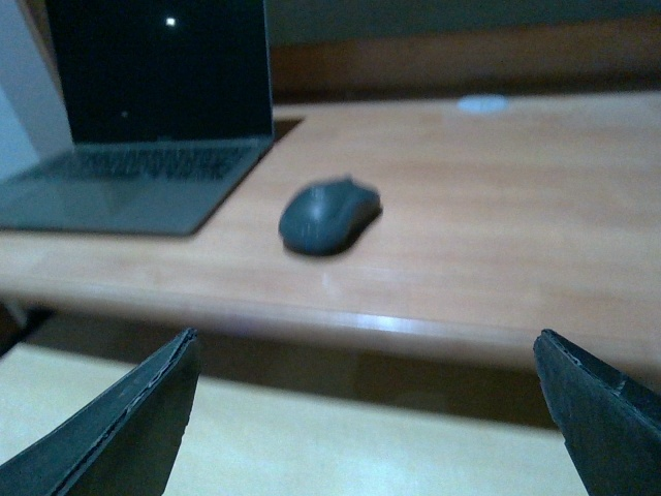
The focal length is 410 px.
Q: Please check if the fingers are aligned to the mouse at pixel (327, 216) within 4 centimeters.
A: no
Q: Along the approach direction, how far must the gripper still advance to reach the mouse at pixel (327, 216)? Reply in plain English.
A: The remaining forward travel before the fingers are even with the mouse at pixel (327, 216) is 19.1 centimeters.
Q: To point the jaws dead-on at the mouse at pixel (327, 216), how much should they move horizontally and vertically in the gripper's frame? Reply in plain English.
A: In the gripper frame, pointing the fingers straight at the mouse at pixel (327, 216) calls for a shift of 1.1 centimeters to the left and 5.5 centimeters down.
